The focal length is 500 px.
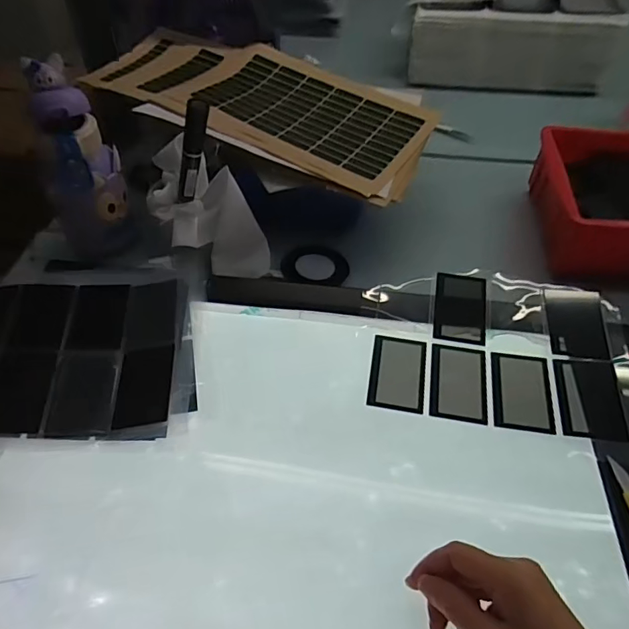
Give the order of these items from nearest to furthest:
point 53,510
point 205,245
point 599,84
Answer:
1. point 53,510
2. point 205,245
3. point 599,84

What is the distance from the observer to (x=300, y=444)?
1.401 ft

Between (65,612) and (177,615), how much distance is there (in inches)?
3.13

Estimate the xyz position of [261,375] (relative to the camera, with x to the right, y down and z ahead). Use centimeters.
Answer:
(-5.2, 6.0, 47.6)

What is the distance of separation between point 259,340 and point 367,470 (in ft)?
0.558

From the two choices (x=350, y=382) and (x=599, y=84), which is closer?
(x=350, y=382)

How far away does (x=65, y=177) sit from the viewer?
53.0 centimetres

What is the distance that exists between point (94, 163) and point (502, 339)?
47.5cm

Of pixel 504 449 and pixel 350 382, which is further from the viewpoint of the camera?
pixel 350 382

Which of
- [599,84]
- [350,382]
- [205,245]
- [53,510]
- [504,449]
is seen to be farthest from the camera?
[599,84]

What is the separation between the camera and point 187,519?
37.5 cm

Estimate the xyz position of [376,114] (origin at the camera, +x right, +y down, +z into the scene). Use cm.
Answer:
(7.5, -24.6, 64.9)

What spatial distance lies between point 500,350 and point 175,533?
1.134 ft

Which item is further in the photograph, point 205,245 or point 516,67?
point 516,67

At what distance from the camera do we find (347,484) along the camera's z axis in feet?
1.324

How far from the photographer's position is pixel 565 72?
898 mm

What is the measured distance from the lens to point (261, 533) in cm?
37.2

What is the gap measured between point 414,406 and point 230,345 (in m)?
0.189

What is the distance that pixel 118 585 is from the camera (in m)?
0.340

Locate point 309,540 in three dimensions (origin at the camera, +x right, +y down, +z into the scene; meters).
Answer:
(-0.004, 0.175, 0.370)

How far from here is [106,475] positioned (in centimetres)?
39.4

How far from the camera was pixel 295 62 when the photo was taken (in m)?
0.701

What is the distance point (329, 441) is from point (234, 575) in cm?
13.5
